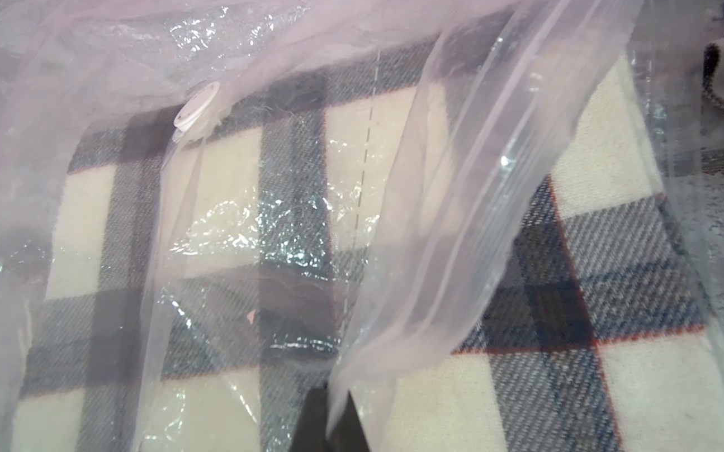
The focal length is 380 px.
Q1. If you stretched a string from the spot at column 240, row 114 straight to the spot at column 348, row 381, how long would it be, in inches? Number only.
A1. 7.2

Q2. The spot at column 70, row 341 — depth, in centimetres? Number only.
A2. 25.8

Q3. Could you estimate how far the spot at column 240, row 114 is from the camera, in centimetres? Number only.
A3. 26.1

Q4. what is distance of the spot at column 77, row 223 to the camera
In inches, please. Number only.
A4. 11.1

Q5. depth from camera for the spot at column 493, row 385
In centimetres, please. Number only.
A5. 16.8

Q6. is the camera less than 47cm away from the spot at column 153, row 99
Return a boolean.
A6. true

